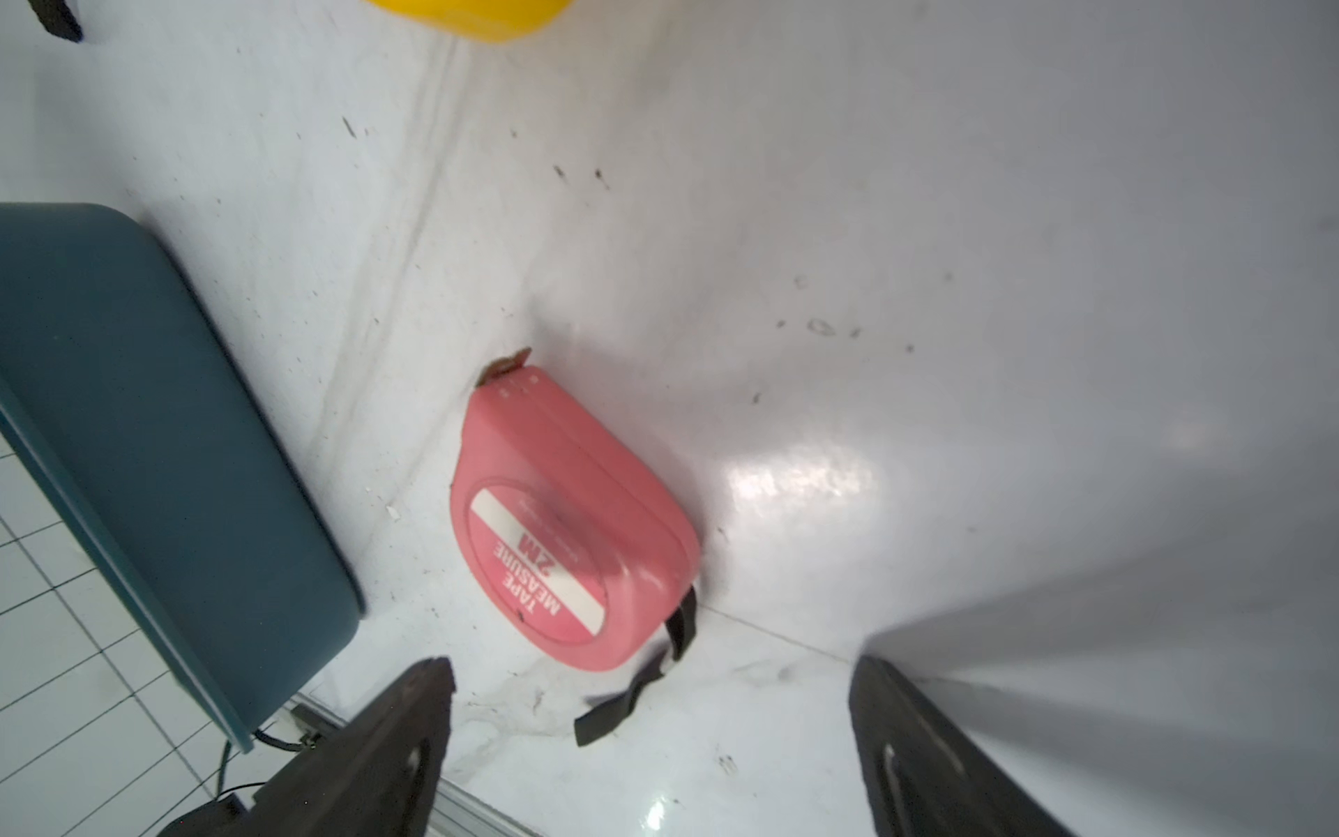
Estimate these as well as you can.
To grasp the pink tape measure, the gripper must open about seven centimetres.
